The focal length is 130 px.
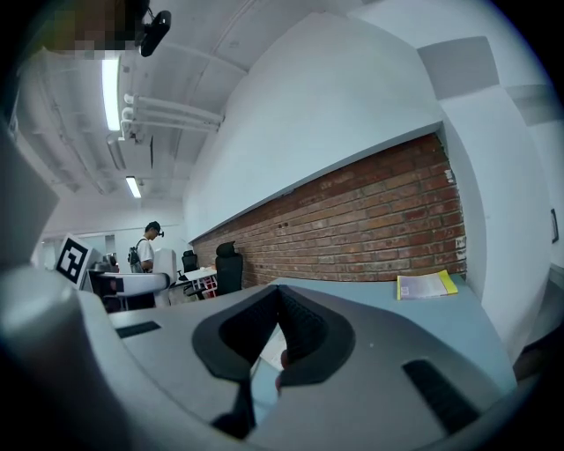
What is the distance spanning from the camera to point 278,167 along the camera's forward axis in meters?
0.87

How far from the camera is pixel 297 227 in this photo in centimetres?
96.7

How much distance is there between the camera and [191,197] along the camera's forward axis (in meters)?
2.91

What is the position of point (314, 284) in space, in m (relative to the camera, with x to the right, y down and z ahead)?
(0.216, 0.416, 0.829)

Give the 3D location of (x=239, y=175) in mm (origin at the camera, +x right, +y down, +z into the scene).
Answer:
(-415, -451, 1219)

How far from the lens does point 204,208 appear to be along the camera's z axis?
2134 millimetres

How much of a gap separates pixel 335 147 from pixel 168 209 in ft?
17.46

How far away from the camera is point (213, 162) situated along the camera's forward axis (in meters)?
1.71

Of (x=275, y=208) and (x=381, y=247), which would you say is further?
(x=275, y=208)

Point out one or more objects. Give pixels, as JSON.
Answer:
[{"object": "person", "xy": [145, 247]}]

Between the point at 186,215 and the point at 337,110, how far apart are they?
452.0 centimetres

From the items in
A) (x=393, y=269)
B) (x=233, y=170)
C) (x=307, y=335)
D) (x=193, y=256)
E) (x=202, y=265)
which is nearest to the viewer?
(x=307, y=335)

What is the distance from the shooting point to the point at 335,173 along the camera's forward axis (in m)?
0.74

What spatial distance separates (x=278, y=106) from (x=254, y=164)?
0.50 meters

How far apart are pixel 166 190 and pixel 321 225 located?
4869 millimetres

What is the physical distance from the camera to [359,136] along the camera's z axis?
19.64 inches

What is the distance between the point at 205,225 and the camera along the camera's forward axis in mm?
2122

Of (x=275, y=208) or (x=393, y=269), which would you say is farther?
(x=275, y=208)
